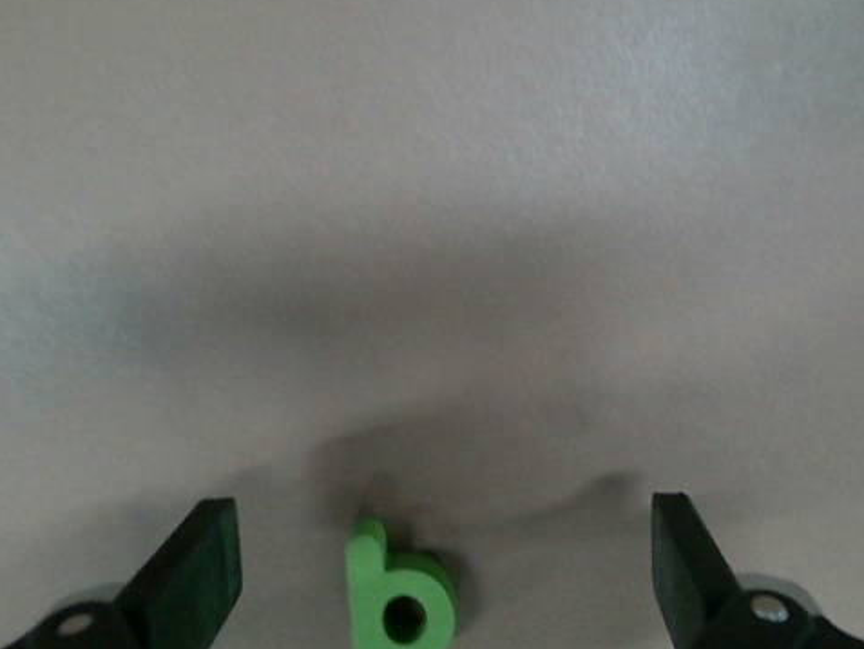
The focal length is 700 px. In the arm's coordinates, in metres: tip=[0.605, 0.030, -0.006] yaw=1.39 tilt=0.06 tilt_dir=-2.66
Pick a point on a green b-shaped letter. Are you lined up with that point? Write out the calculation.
Green b-shaped letter: at (403, 597)
Going straight down, the gripper lands at: (447, 505)
Gap right in the image ~ -0.011 m
Gap up in the image ~ -0.023 m
Image right, in the arm's axes = (cos(yaw), sin(yaw)) = (cos(1.39), sin(1.39)) = (0.180, 0.984)
Image up, in the arm's axes = (-sin(yaw), cos(yaw)) = (-0.984, 0.180)
Move = gap right * image right + gap up * image up = -0.011 * (0.180, 0.984) + (-0.023) * (-0.984, 0.180) = (0.021, -0.015) m
New position = tip + move = (0.605, 0.030) + (0.021, -0.015) = (0.626, 0.015) m
Distance to move = sqrt(0.021**2 + (-0.015)**2) = 0.026 m
Lined up (within 0.02 m)? 0.026 >= 0.02, so no
